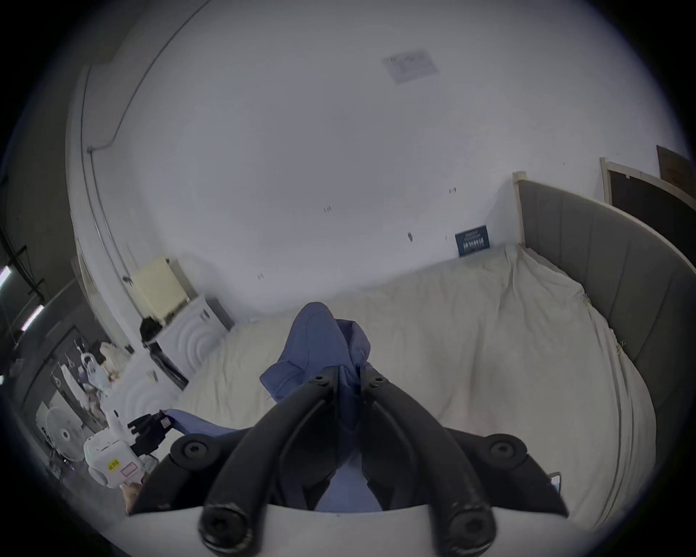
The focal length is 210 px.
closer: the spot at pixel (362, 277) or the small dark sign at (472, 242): the small dark sign at (472, 242)
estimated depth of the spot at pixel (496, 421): 296 millimeters
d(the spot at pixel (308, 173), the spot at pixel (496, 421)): 1172 millimeters
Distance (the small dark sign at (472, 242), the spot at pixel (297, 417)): 1104 millimeters
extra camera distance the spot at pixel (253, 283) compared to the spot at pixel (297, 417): 1313 millimeters
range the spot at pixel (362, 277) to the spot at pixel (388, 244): 248 millimeters
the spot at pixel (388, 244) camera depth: 1033 millimeters
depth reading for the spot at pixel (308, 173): 933 millimeters
